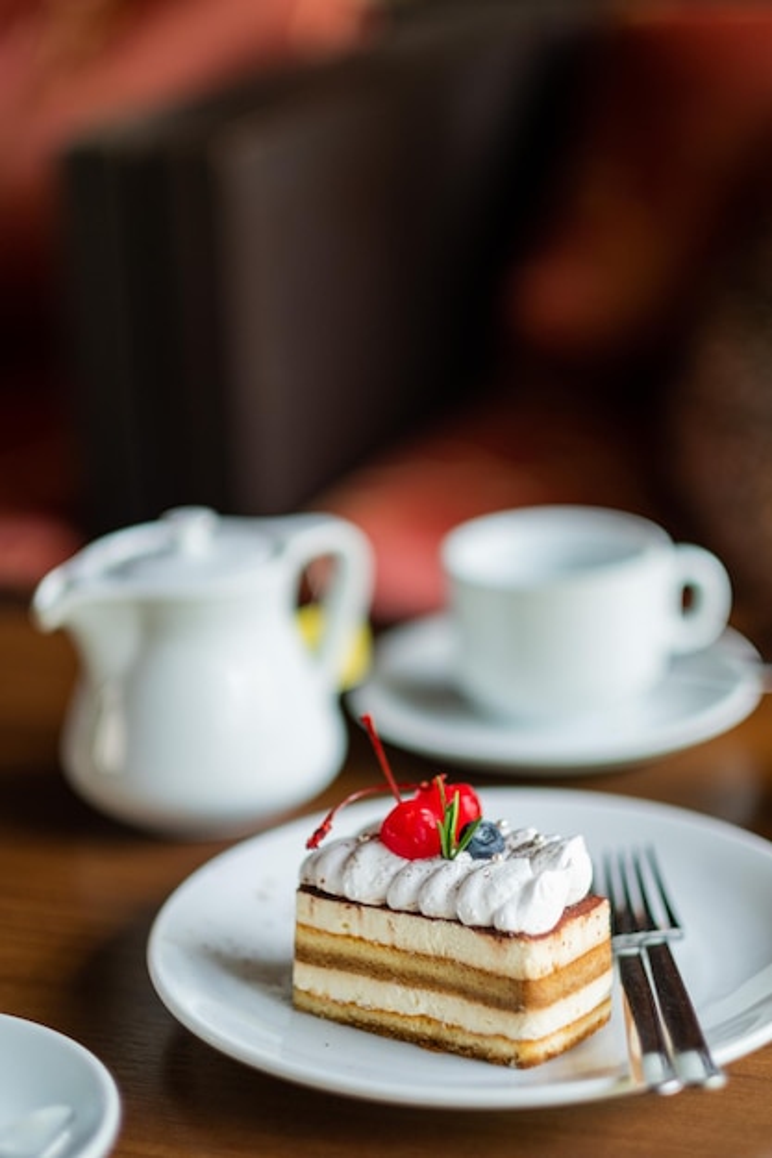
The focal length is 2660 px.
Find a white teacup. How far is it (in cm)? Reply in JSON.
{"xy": [576, 607], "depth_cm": 94.4}
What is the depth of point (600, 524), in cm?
101.3
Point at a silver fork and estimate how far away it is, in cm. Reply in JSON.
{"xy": [656, 953], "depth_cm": 74.9}
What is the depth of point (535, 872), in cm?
71.6
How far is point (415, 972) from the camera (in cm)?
72.6
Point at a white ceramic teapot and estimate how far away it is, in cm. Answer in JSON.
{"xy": [206, 666], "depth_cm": 88.7}
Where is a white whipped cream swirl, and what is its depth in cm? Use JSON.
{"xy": [460, 881], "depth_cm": 72.0}
